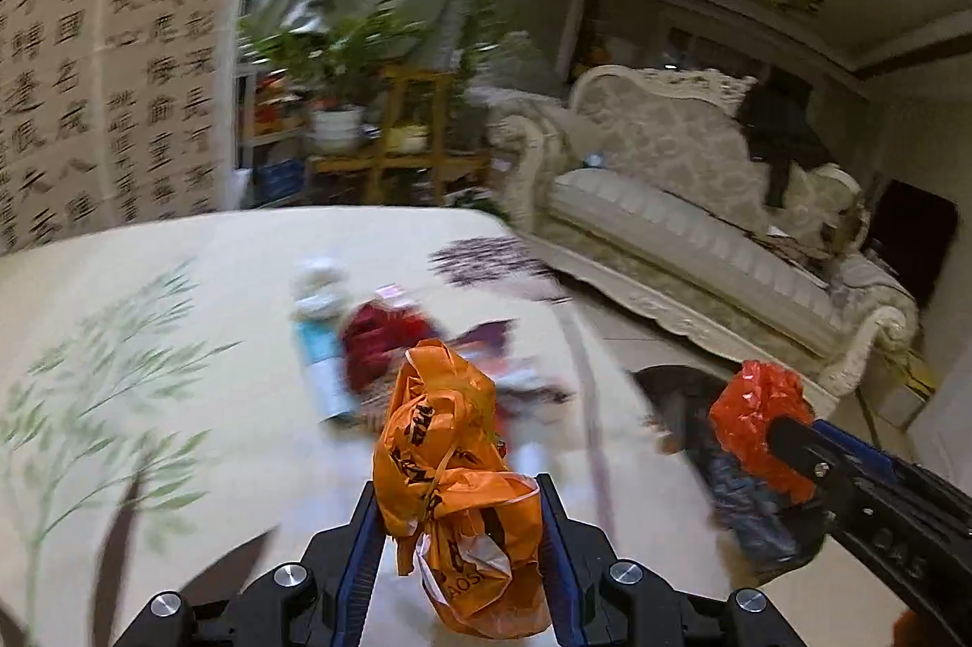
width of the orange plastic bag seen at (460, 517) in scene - 1.4 inches.
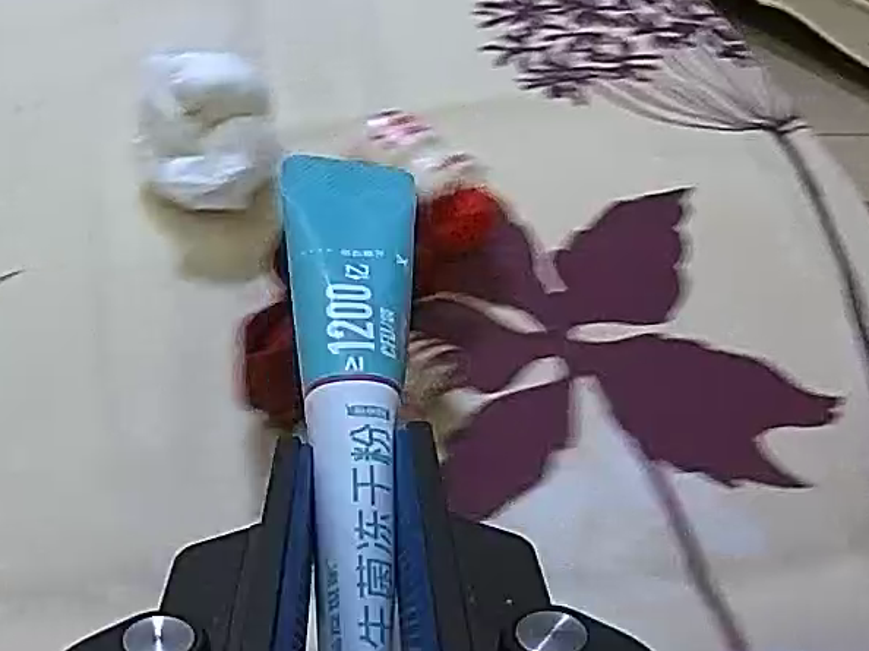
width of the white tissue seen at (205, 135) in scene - 1.4 inches.
